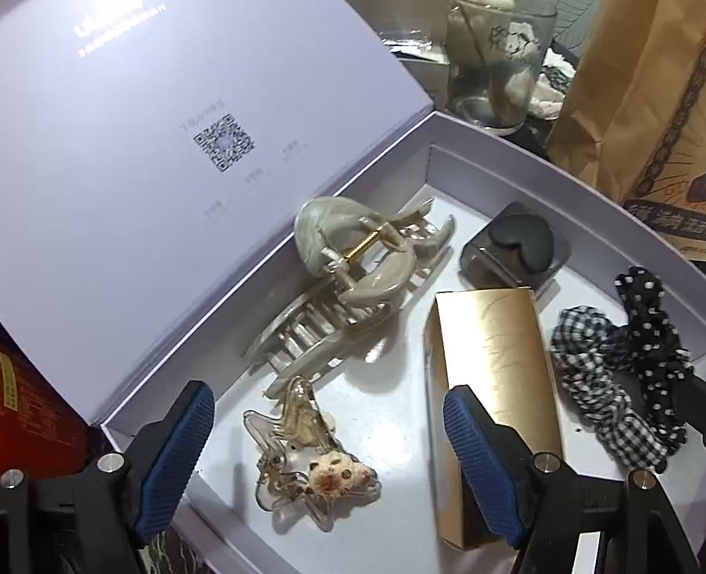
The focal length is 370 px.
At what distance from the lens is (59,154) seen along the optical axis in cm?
10.0

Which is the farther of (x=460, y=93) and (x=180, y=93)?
(x=460, y=93)

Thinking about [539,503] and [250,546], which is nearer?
[539,503]

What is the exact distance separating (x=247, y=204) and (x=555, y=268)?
0.144m

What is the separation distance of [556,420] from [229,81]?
18.6 centimetres

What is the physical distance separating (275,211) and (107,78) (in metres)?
0.091

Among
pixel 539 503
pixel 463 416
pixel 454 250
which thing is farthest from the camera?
pixel 454 250

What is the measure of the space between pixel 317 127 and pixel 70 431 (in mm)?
192

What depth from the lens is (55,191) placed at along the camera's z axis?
10.0 centimetres

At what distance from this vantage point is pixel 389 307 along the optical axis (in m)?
0.171

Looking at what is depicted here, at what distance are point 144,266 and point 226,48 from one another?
0.327ft

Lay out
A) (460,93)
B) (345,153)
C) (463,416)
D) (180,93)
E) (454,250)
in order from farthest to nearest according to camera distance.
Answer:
(460,93)
(454,250)
(345,153)
(180,93)
(463,416)

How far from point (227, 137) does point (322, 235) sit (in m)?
0.054

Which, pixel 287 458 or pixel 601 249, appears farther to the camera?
pixel 601 249

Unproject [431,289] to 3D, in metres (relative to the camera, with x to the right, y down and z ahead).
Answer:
(0.041, 0.001, 0.193)

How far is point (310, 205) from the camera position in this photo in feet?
0.476

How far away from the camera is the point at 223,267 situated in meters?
0.131

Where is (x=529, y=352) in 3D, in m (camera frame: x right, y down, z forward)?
(0.070, 0.025, 0.133)

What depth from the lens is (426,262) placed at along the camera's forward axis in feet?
0.567

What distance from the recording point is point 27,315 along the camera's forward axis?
9.4 cm

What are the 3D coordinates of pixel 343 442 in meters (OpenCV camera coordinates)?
(-0.003, 0.069, 0.155)

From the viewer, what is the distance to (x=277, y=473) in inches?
5.02

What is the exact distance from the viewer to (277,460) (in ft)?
0.427
